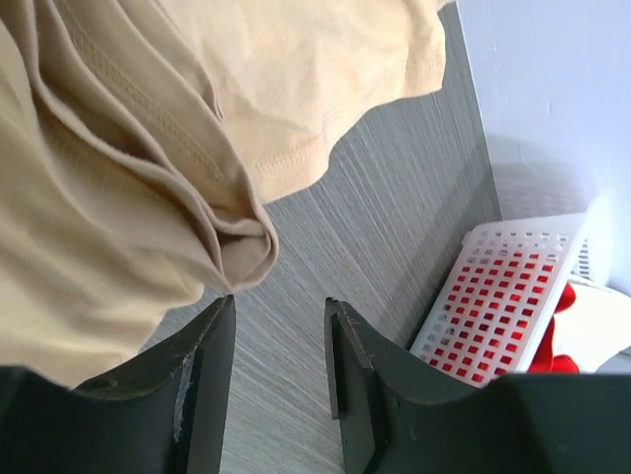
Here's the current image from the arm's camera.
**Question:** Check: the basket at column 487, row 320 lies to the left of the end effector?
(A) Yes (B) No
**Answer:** (B)

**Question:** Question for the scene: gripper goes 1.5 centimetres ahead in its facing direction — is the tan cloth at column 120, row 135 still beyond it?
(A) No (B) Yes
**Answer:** (B)

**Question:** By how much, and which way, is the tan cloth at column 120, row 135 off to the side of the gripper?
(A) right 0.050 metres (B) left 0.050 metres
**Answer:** (B)

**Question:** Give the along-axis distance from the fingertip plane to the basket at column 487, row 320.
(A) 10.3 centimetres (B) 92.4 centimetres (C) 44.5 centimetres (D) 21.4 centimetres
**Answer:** (A)

